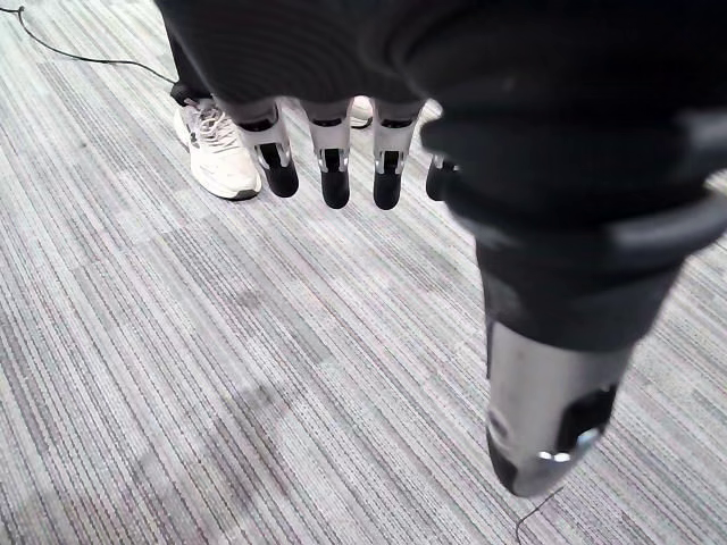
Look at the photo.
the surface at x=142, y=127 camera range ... 74.2 cm.
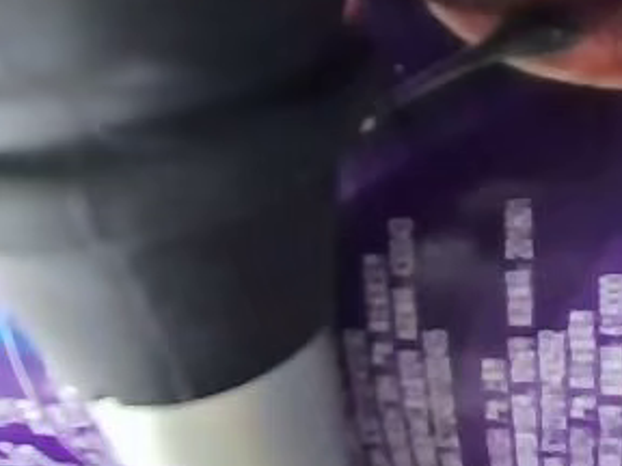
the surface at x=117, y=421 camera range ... 6.9 cm.
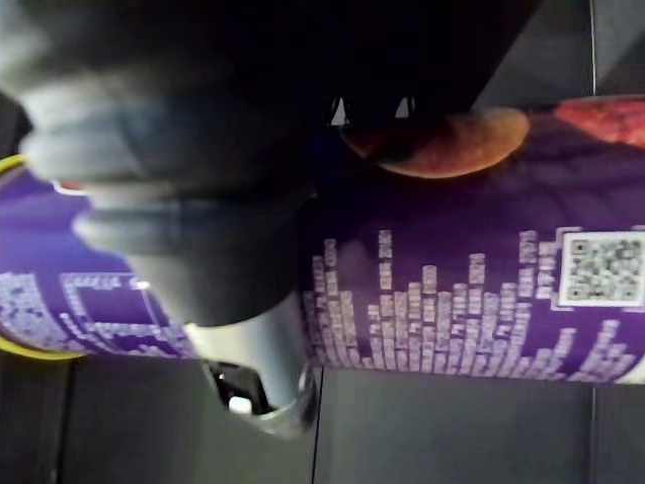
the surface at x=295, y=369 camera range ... 7.1 cm.
